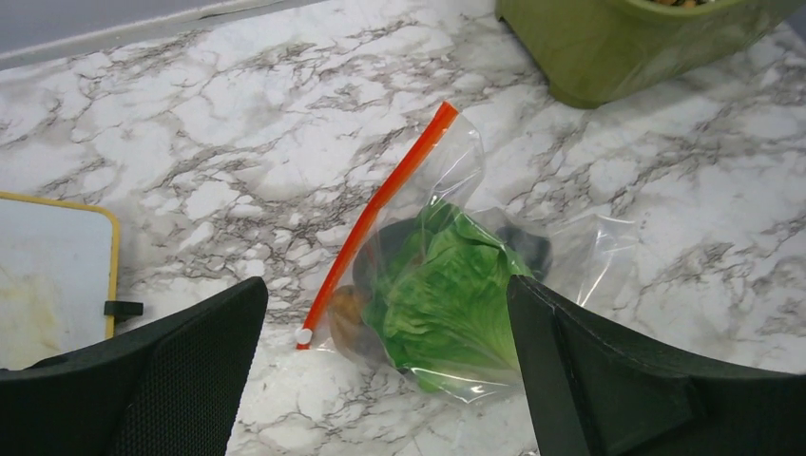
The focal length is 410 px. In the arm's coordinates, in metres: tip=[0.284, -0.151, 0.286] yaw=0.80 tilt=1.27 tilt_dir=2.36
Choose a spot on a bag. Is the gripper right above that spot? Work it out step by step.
Bag: pixel (410, 313)
Going straight down, the gripper lands at: (381, 346)
Gap right in the image ≈ 0.021 m
Gap up in the image ≈ 0.020 m
Image right, in the arm's axes = (cos(yaw), sin(yaw)) = (cos(0.80), sin(0.80)) = (0.697, 0.717)
Image up, in the arm's axes = (-sin(yaw), cos(yaw)) = (-0.717, 0.697)
Move = gap right · image right + gap up · image up = 0.021 · (0.697, 0.717) + 0.020 · (-0.717, 0.697) = (0.000, 0.029) m
Target = tip + move = (0.284, -0.151) + (0.000, 0.029) = (0.284, -0.122) m
Length of the move = √(0.000² + 0.029²) = 0.029 m
Lined up (within 0.02 m)? 0.029 ≥ 0.02, so no
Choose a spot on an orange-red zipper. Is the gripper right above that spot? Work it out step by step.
Orange-red zipper: pixel (446, 114)
Going straight down, the gripper lands at: (381, 346)
Gap right in the image ≈ 0.040 m
Gap up in the image ≈ 0.145 m
Image right, in the arm's axes = (cos(yaw), sin(yaw)) = (cos(0.80), sin(0.80)) = (0.697, 0.717)
Image up, in the arm's axes = (-sin(yaw), cos(yaw)) = (-0.717, 0.697)
Move = gap right · image right + gap up · image up = 0.040 · (0.697, 0.717) + 0.145 · (-0.717, 0.697) = (-0.076, 0.130) m
Target = tip + move = (0.284, -0.151) + (-0.076, 0.130) = (0.208, -0.021) m
Length of the move = √((-0.076)² + 0.130²) = 0.151 m
Lined up (within 0.02 m)? 0.151 ≥ 0.02, so no
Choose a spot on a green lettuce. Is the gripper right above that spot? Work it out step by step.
Green lettuce: pixel (434, 313)
Going straight down, the gripper lands at: (381, 346)
Gap right in the image ≈ 0.037 m
Gap up in the image ≈ 0.019 m
Image right, in the arm's axes = (cos(yaw), sin(yaw)) = (cos(0.80), sin(0.80)) = (0.697, 0.717)
Image up, in the arm's axes = (-sin(yaw), cos(yaw)) = (-0.717, 0.697)
Move = gap right · image right + gap up · image up = 0.037 · (0.697, 0.717) + 0.019 · (-0.717, 0.697) = (0.012, 0.040) m
Target = tip + move = (0.284, -0.151) + (0.012, 0.040) = (0.296, -0.111) m
Length of the move = √(0.012² + 0.040²) = 0.042 m
Lined up (within 0.02 m)? 0.042 ≥ 0.02, so no
